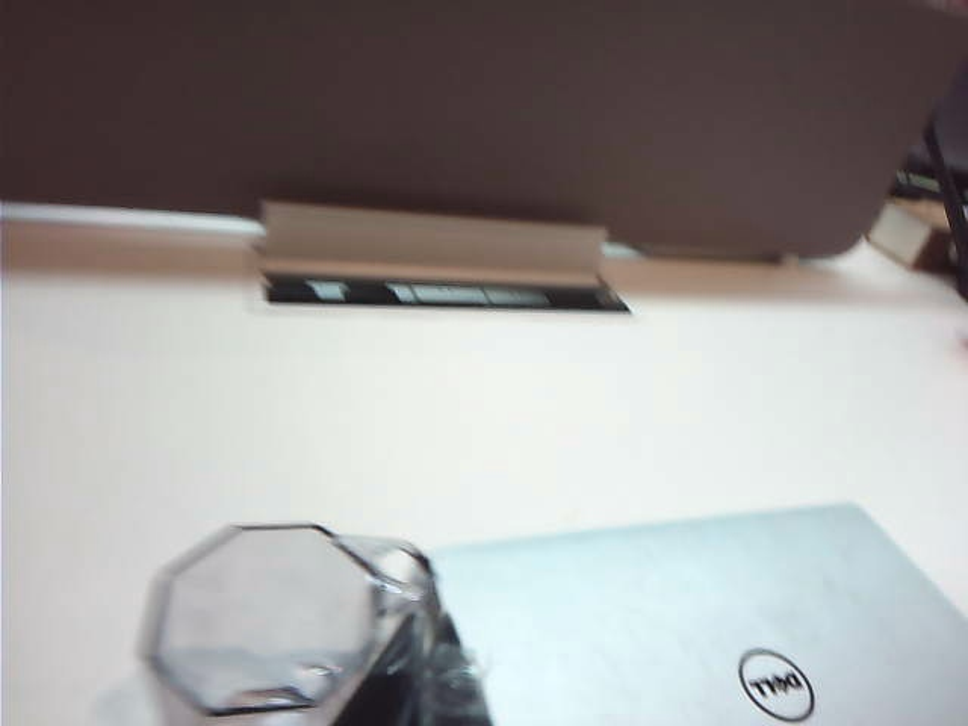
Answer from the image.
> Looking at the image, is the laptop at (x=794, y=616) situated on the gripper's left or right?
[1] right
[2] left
1
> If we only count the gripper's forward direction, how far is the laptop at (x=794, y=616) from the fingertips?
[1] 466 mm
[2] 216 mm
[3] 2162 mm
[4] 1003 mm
2
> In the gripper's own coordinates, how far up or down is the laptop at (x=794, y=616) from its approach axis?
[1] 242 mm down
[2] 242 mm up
1
